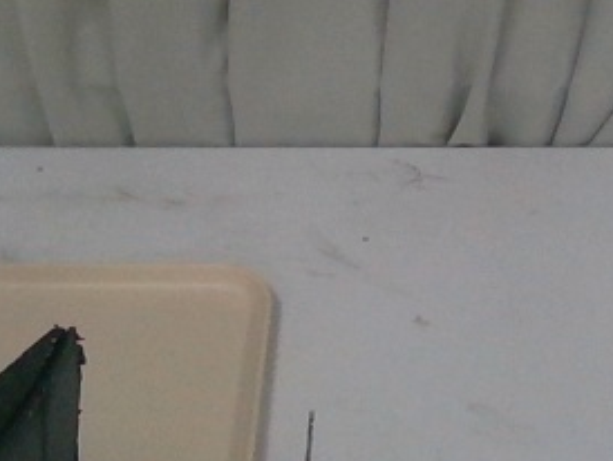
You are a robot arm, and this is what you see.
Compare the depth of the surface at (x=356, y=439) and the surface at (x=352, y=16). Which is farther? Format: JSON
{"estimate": "surface at (x=352, y=16)"}
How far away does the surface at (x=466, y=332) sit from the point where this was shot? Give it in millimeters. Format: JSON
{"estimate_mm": 481}
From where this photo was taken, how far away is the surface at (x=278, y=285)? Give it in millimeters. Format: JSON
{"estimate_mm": 516}
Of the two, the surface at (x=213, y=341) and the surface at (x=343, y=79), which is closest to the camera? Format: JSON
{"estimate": "surface at (x=213, y=341)"}
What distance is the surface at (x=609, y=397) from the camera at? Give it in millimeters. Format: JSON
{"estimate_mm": 441}
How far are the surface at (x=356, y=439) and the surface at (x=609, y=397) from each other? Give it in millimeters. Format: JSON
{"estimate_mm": 126}
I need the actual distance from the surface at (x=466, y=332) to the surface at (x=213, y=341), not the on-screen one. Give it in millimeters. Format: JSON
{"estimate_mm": 134}
